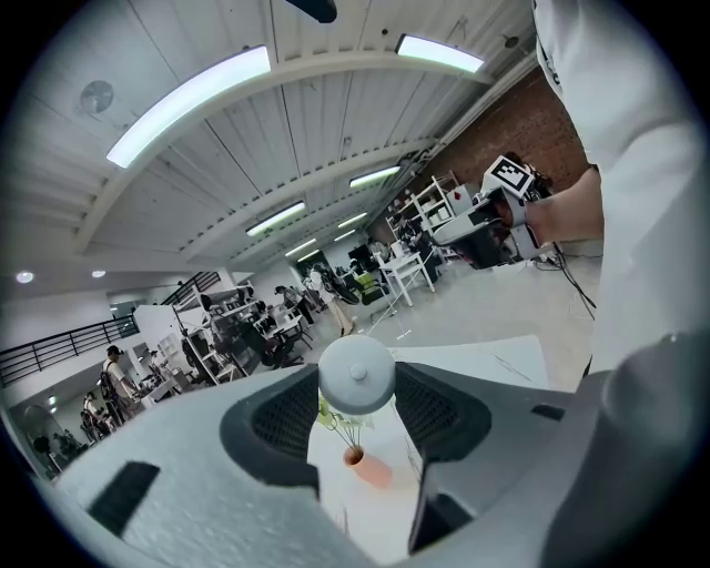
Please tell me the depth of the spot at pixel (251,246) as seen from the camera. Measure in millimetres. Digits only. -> 4234
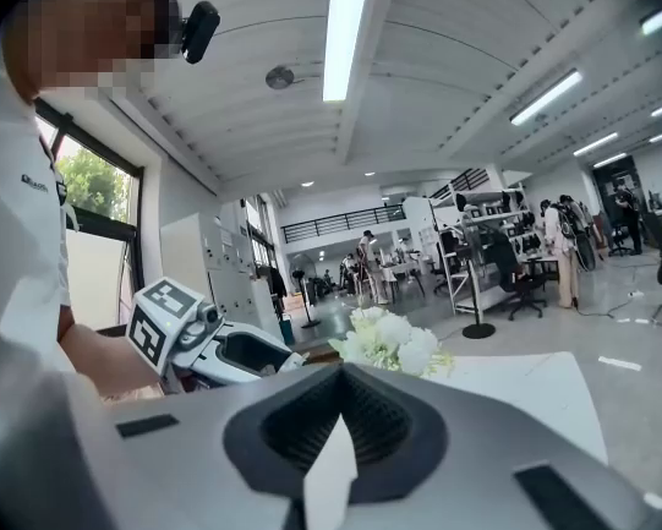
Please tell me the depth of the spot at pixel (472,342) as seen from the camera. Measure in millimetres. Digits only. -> 1679
